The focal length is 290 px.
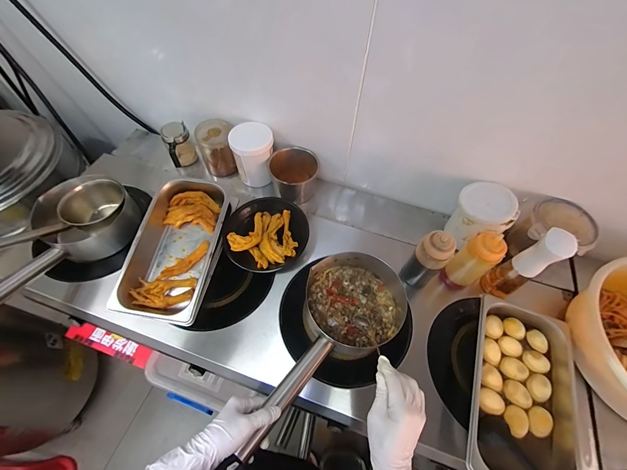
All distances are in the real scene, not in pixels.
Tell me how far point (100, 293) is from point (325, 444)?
1.008m

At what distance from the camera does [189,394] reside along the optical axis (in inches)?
30.80

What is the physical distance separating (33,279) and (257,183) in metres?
0.543

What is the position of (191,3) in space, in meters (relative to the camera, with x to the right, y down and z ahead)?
(-0.464, -0.882, 1.099)

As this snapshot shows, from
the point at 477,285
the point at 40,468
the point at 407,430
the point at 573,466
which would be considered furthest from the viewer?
the point at 40,468

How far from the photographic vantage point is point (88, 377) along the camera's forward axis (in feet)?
3.800

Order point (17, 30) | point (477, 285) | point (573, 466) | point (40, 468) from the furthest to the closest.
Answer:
point (40, 468)
point (17, 30)
point (477, 285)
point (573, 466)

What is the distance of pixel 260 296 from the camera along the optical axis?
2.180 feet

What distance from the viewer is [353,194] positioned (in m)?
0.866

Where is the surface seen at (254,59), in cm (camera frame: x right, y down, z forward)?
(-27.3, -81.0, 132.8)

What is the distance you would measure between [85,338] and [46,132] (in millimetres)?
670

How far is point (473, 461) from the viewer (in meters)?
0.470

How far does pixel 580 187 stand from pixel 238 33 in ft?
4.748

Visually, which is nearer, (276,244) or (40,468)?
(276,244)

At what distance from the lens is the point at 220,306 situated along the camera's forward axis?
25.75 inches

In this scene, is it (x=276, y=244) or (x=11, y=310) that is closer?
(x=276, y=244)

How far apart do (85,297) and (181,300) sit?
0.957ft

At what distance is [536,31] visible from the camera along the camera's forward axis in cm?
76.3

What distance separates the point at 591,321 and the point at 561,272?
0.606 ft

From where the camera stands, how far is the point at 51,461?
118.2cm

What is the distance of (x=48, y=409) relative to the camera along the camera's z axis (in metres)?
1.070

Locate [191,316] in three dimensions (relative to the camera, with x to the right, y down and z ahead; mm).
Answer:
(-241, 159, 566)
